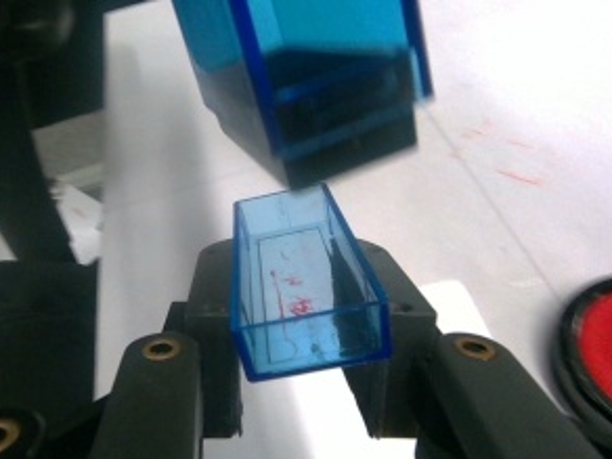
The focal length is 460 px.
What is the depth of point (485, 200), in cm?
21.6
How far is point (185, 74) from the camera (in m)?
0.332
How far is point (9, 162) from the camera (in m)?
0.381
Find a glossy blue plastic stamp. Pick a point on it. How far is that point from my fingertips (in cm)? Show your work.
Where the fingertips would meet: pixel (284, 277), depth ≈ 11.2 cm
Glossy blue plastic stamp: pixel (328, 319), depth ≈ 7.4 cm
Ahead = object depth − fingertip depth = 7.4 − 11.2 = -3.8 cm
Right of the fingertips ≈ 0.4 cm
Down from the fingertips ≈ 0.5 cm
Total distance = √(ahead² + right² + down²) = √((-3.8)² + 0.4² + 0.5²) = 3.9 cm
